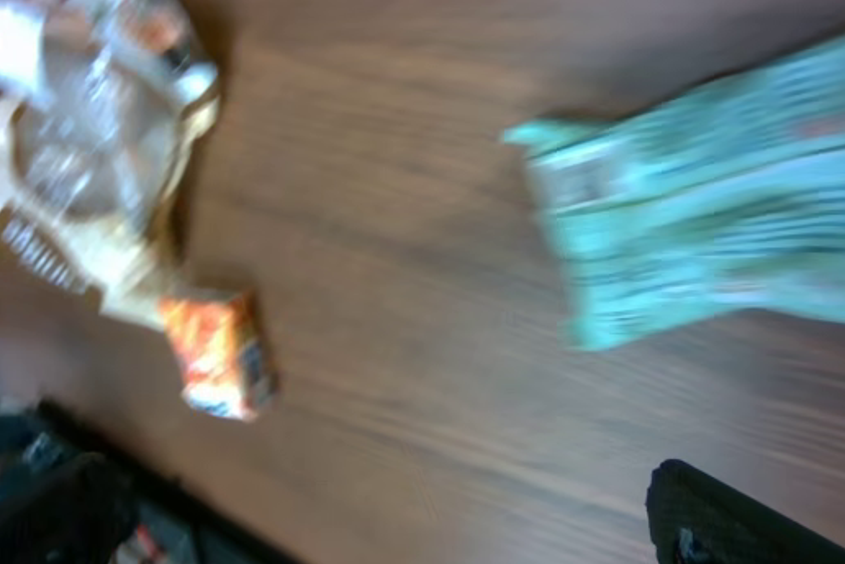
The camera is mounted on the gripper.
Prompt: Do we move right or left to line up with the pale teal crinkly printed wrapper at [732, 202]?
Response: right

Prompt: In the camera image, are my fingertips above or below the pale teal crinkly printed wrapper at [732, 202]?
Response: below

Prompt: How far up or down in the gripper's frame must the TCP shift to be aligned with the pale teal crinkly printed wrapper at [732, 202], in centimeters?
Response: up by 3.5 cm

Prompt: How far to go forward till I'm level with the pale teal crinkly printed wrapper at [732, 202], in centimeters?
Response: 6.1 cm

